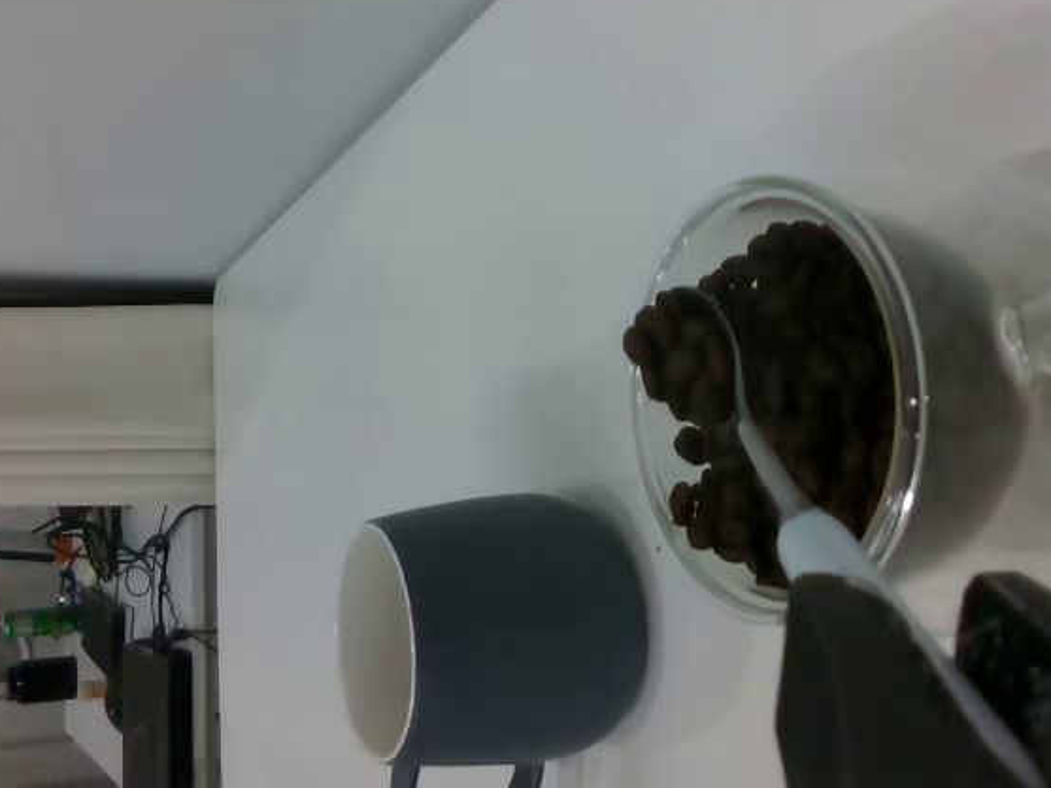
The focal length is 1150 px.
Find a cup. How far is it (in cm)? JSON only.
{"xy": [493, 613], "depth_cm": 36.5}
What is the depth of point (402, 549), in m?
0.370
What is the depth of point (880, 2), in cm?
30.5
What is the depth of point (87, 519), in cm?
206.7
